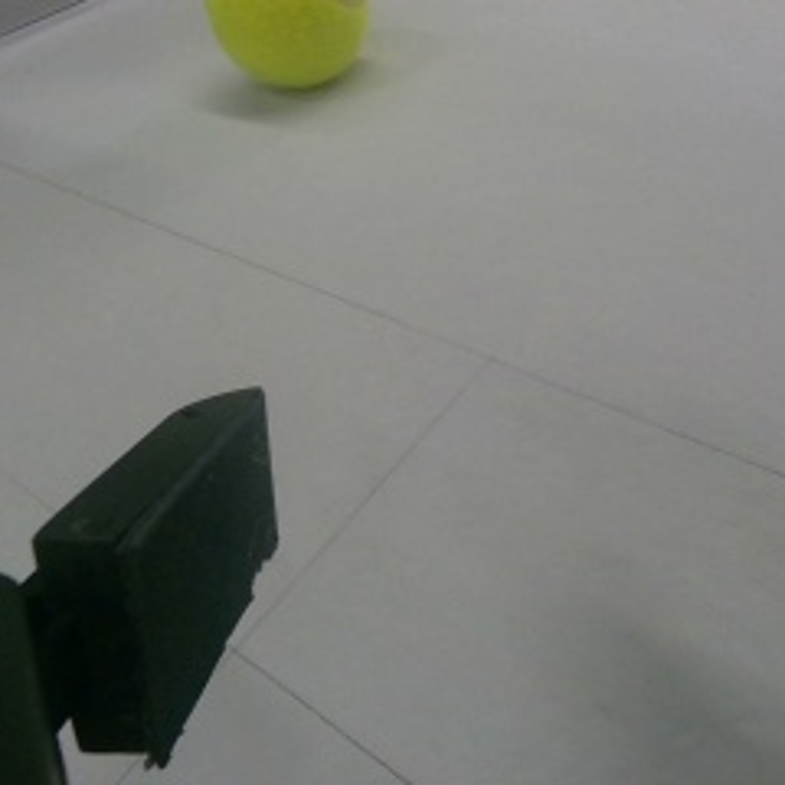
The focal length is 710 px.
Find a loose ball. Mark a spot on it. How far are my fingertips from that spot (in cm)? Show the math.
Where the fingertips would meet: pixel (541, 446), depth ~ 11.2 cm
Loose ball: pixel (286, 37), depth ~ 27.6 cm
Ahead = object depth - fingertip depth = 27.6 - 11.2 = 16.4 cm
Right of the fingertips ~ -8.6 cm
Down from the fingertips ~ -14.8 cm
Straight-line distance = sqrt(ahead**2 + right**2 + down**2) = sqrt(16.4**2 + (-8.6)**2 + (-14.8)**2) = 23.7 cm
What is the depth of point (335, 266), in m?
0.221
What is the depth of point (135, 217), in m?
0.253
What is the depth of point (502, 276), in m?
0.210
